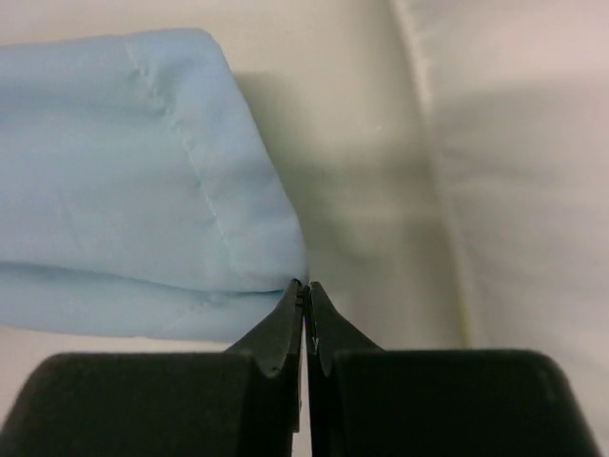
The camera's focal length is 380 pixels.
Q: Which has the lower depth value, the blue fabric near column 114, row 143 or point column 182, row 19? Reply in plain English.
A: The blue fabric near column 114, row 143 and point column 182, row 19 differ in depth, and the closer of them is the blue fabric near column 114, row 143.
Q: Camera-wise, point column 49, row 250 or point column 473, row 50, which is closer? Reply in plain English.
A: Of point column 49, row 250 and point column 473, row 50, the shallower in depth is point column 473, row 50.
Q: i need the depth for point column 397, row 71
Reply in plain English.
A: Point column 397, row 71 lies at roughly 0.182 m from the camera.
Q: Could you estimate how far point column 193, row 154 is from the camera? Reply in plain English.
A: Point column 193, row 154 has a depth from the camera of 0.176 m.
